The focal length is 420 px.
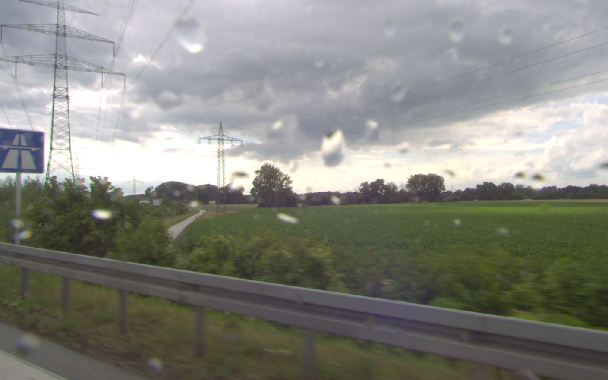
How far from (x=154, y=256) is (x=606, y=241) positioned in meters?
42.0

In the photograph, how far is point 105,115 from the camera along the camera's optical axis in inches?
374

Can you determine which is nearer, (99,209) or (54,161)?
(54,161)

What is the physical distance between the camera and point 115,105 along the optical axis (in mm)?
9321

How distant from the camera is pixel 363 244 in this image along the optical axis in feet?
126

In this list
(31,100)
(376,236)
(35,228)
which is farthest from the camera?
(376,236)

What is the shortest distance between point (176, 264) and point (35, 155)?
353cm

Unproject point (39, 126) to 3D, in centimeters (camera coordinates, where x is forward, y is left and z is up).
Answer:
(911, 541, 126)

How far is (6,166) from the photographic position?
865 centimetres

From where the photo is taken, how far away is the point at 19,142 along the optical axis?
8.79 m

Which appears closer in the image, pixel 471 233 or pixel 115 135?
pixel 115 135

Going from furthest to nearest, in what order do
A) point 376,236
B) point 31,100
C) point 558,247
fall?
point 376,236
point 558,247
point 31,100

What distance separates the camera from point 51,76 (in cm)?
893

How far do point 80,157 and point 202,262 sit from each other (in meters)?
3.57

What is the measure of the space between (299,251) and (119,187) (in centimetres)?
762

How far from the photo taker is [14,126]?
8.80 m

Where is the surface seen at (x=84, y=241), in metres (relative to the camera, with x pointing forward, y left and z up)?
(11.23, 5.53, -1.25)

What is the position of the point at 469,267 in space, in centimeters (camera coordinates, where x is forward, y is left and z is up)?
(2286, -916, -412)

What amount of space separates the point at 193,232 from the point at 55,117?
4651 cm

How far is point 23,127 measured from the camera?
8.89 metres

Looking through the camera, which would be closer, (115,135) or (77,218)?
(115,135)

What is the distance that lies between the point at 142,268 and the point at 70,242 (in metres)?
2.51

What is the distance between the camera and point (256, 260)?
31.2 ft
